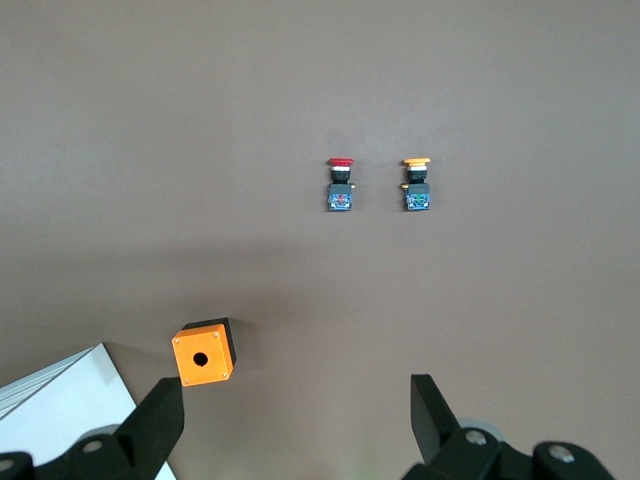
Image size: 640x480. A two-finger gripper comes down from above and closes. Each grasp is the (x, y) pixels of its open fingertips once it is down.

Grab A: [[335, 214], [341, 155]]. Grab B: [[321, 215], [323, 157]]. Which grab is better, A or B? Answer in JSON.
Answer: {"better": "A", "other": "slips"}

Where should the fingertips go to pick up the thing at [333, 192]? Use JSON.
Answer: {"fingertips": [[322, 184], [360, 186]]}

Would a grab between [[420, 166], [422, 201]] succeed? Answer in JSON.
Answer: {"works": false, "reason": "too_narrow"}

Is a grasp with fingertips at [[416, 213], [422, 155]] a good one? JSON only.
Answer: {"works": true}

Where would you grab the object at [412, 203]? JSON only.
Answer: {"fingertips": [[395, 186], [431, 183]]}

